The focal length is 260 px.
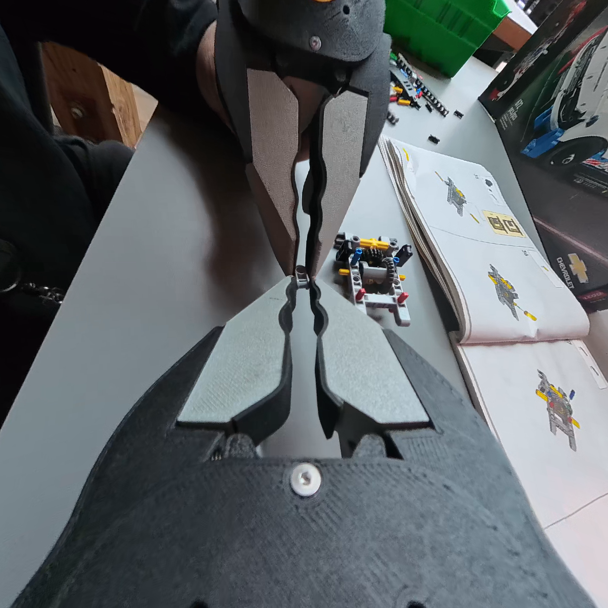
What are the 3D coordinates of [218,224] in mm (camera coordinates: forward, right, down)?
(186, -62, -58)

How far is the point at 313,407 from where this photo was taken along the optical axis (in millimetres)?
156

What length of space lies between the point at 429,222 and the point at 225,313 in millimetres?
224

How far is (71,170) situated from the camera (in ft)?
0.594

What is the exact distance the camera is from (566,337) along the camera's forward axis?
0.264 metres

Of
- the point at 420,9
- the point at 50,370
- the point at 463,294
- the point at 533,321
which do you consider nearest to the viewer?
the point at 50,370

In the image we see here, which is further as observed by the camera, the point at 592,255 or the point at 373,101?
the point at 592,255

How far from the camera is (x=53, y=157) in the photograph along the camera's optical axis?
0.162m

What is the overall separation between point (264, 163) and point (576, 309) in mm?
355

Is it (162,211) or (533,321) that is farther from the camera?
(533,321)

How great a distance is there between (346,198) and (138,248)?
0.430 ft

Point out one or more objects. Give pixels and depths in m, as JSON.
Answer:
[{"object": "printed box", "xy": [559, 108], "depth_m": 0.375}, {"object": "dark product box", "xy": [559, 184], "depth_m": 0.351}, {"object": "open instruction booklet", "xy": [487, 250], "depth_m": 0.287}]

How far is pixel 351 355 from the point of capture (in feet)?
0.275

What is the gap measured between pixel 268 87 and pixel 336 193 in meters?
0.058

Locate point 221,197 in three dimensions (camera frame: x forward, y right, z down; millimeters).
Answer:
(197, -64, -82)

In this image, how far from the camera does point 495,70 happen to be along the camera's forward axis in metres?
0.628

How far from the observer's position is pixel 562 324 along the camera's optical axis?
26.0 cm

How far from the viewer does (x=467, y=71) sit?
0.552 metres
